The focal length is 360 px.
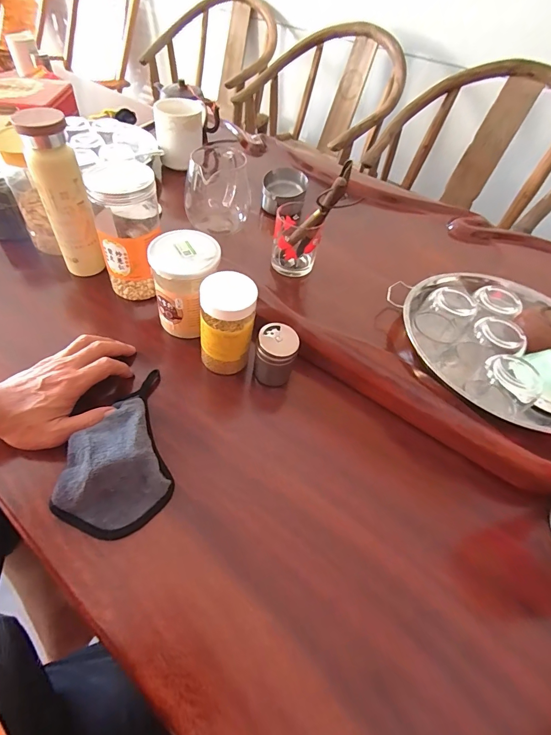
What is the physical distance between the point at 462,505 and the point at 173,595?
29.9 centimetres

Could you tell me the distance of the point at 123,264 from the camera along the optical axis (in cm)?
43.5

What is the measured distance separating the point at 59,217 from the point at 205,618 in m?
0.450

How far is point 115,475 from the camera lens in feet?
1.106

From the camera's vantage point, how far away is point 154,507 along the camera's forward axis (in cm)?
35.2

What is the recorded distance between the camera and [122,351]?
419 mm

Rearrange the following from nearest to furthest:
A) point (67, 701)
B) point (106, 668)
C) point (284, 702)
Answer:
point (284, 702)
point (67, 701)
point (106, 668)

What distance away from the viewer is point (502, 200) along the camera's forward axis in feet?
4.017

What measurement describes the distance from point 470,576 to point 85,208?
56.7 centimetres

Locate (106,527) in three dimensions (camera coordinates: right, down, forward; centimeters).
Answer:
(-15.7, 14.3, 33.0)

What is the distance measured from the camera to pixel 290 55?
1112mm

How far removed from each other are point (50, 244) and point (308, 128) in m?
1.178

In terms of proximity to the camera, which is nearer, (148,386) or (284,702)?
(284,702)

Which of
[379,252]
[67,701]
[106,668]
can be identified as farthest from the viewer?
[379,252]

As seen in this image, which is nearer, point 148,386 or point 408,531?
point 408,531

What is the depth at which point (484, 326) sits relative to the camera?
1.462ft

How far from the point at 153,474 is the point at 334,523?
0.184 meters

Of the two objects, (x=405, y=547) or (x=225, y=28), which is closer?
(x=405, y=547)

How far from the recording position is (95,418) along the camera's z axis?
1.187ft

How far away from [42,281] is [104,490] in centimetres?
37.8

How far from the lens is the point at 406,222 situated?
62.0 centimetres

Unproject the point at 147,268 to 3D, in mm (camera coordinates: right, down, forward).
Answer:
(-168, -130, 444)

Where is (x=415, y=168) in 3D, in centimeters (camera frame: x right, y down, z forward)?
(40.5, -60.1, 109.0)
